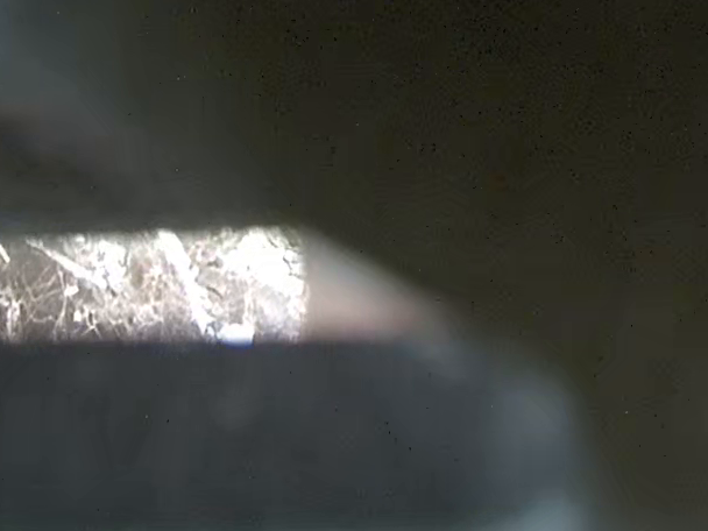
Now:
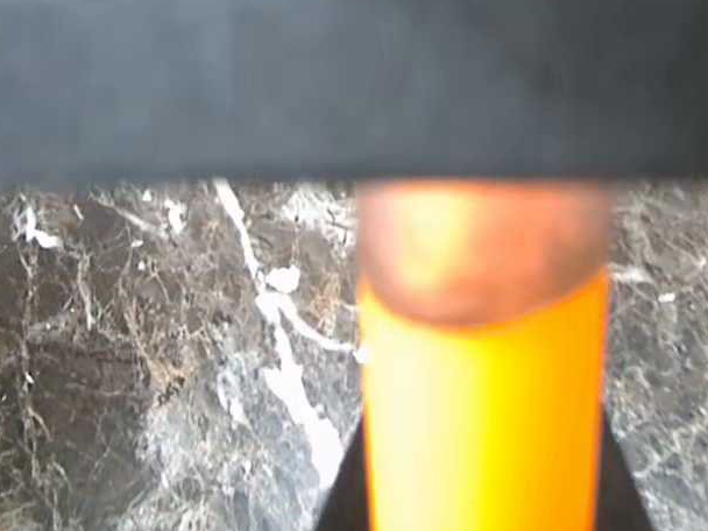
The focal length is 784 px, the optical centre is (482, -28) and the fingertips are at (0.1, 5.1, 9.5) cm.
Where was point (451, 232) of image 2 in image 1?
out of view
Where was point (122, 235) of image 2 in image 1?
[55, 281]
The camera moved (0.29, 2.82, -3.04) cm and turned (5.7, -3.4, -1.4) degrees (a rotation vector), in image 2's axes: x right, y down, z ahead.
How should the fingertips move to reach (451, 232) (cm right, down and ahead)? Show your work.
Match in image 1: out of view, so can't triangulate
Depth by eye ≈ 4.3 cm
Right of the camera = (x − centre x) × depth / focal length = (451 − 482) × 4.3 / 784 = -0.2 cm
Down from the camera = (y − centre y) × depth / focal length = (232 − (-28)) × 4.3 / 784 = 1.4 cm
Offset = (right, down, depth) − fingertips = (-0.2, 1.4, 4.3) − (0.1, 5.1, 9.5) = (-0.3, -3.7, -5.2) cm
If I closed now, would that point be between the fingertips? no
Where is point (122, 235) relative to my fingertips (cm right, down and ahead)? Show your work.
Match in image 1: (55, 281)
Lens distortion: small
With the camera's turn undone = (55, 281) rotated by (-5.7, 3.4, 1.4) degrees = (88, 353)
Disparity in y = 353 − 235 = 118 px
Pixels from centre = 353 − (-28) = 381 px
Depth = (focal length × move down − pixels from centre × move ahead) / disparity = (784 × 2.82 − 381 × (-3.04)) / 118 = (2210.88 − (-1158.24)) / 118 = 3369.12 / 118 = 28.6 cm
Right of the camera ≈ -13.1 cm
Down from the camera ≈ 9.0 cm
Offset = (right, down, depth) − fingertips = (-13.1, 9.0, 28.6) − (0.1, 5.1, 9.5) = (-13.2, 3.9, 19.1) cm
If I closed now, would that point be between the fingertips? no
